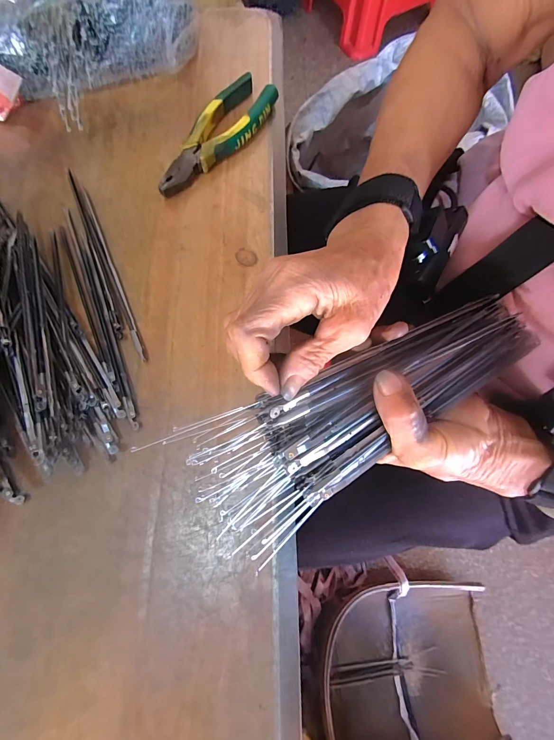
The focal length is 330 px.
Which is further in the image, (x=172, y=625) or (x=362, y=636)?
(x=362, y=636)

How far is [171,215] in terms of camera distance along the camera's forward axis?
0.31 m

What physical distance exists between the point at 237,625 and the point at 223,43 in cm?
55.5

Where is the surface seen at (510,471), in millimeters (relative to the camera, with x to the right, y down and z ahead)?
(163, 70, 233)

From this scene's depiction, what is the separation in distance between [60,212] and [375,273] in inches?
11.82

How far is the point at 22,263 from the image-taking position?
0.897 ft

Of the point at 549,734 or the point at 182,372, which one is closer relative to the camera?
the point at 182,372

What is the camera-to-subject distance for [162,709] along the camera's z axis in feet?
0.68

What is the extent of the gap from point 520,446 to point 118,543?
0.29m

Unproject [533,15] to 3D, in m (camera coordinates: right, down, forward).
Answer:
(0.167, -0.230, 0.218)

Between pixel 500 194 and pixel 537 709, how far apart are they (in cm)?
102.1

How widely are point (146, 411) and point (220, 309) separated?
101 millimetres

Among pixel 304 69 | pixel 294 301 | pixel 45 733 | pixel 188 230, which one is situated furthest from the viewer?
pixel 304 69

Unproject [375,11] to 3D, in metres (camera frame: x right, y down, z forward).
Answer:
(0.343, -1.241, 1.161)

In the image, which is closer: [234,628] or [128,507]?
[234,628]

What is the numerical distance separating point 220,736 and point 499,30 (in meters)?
0.49

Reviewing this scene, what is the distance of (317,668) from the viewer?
680 millimetres

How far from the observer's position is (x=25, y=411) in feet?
0.75

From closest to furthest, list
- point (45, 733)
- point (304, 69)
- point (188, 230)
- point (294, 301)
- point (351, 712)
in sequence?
point (294, 301) → point (45, 733) → point (188, 230) → point (351, 712) → point (304, 69)

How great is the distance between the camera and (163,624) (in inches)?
8.70

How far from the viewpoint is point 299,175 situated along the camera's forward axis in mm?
555

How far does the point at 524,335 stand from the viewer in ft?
0.76

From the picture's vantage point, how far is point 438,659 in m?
0.71
